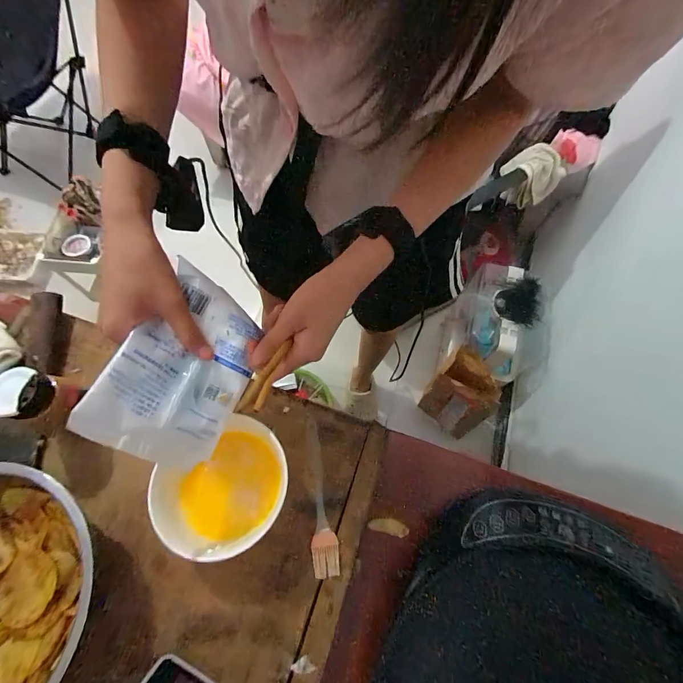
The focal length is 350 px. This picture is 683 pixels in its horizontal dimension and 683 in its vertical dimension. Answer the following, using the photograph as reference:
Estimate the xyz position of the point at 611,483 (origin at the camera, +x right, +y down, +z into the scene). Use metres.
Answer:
(0.482, 0.254, 0.616)

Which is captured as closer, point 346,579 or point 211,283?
point 211,283

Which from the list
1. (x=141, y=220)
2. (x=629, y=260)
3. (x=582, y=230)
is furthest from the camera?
(x=582, y=230)

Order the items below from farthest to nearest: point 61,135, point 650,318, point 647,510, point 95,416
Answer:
point 61,135
point 650,318
point 647,510
point 95,416

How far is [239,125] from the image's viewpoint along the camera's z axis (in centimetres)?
42.1

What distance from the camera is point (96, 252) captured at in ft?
3.809

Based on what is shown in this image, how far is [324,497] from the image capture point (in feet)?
1.241

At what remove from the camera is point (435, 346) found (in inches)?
49.23

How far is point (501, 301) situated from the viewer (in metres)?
1.008

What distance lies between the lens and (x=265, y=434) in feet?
1.121

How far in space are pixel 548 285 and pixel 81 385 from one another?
1215 mm

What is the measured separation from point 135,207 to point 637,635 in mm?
551

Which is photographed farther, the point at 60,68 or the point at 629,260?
the point at 60,68

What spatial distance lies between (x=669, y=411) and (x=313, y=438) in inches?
23.50

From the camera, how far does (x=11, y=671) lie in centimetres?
28.3

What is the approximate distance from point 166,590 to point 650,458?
72.1 centimetres

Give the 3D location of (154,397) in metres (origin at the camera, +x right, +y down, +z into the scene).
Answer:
(-0.144, 0.043, 0.266)

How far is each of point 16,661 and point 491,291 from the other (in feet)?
3.649

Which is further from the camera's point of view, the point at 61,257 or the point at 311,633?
the point at 61,257

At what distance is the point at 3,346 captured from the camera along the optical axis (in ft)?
1.370

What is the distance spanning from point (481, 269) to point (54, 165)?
75.60 inches

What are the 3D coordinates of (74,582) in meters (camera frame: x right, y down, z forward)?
(-0.243, 0.220, 0.315)

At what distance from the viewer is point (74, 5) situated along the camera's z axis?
1.357m
